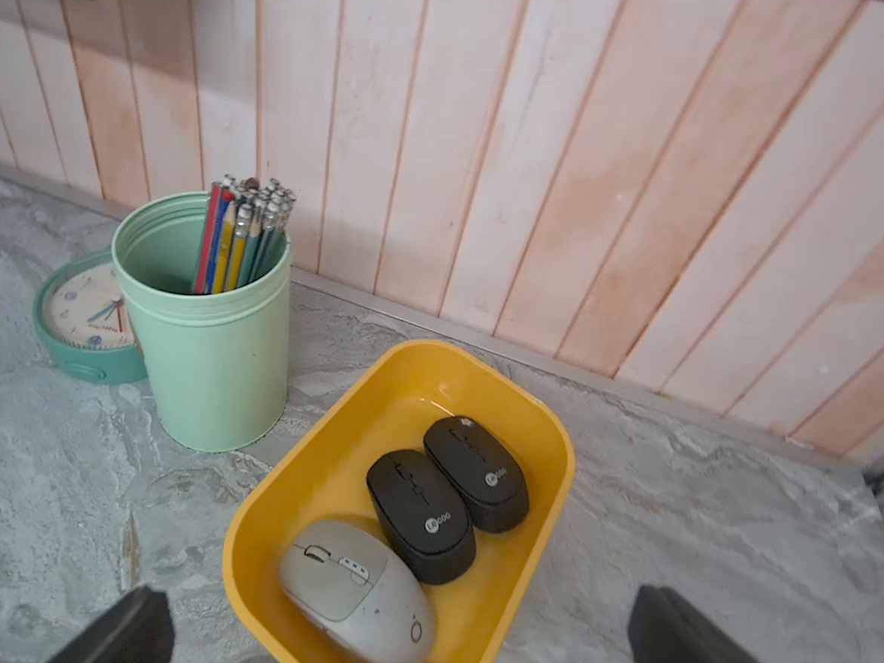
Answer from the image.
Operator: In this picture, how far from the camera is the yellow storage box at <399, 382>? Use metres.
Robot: 0.435
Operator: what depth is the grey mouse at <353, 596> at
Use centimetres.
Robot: 30.6
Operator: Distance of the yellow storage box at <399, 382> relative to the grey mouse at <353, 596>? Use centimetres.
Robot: 17.1
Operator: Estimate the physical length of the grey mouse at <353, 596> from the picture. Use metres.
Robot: 0.109
